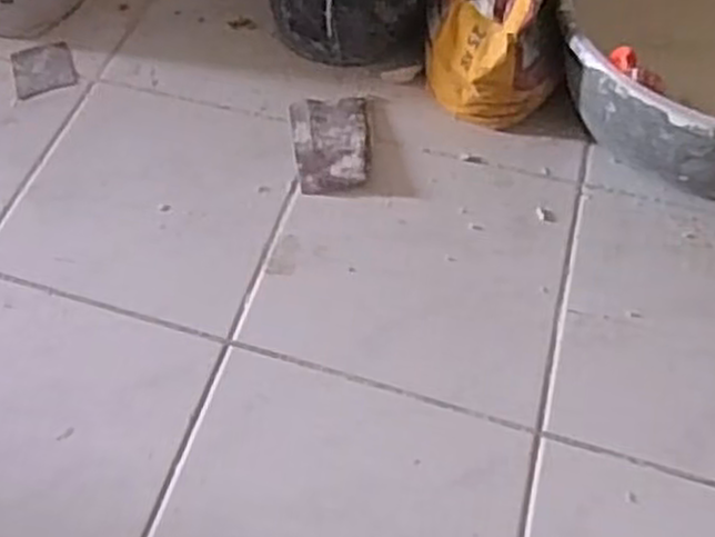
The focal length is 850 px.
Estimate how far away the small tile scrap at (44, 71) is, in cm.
112.1
